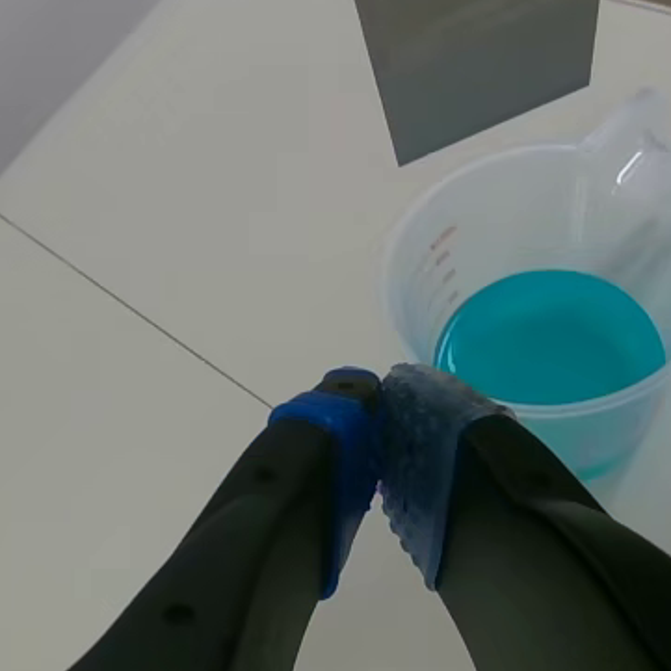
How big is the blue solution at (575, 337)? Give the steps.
True size ≈ 7.7 cm
Edge pixels: (441, 337), (658, 337)
Size in the image = 658 − 441 = 217 px
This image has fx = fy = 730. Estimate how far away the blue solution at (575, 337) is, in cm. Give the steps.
Distance from the camera = focal length × true size ÷ size in the image = 730 × 7.7 ÷ 217 = 25.9 cm
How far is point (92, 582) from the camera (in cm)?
32.0
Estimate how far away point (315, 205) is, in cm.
36.9
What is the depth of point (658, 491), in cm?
26.2
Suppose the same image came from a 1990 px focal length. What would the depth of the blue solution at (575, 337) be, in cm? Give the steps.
Distance from the camera = focal length × true size ÷ size in the image = 1990 × 7.7 ÷ 217 = 70.6 cm
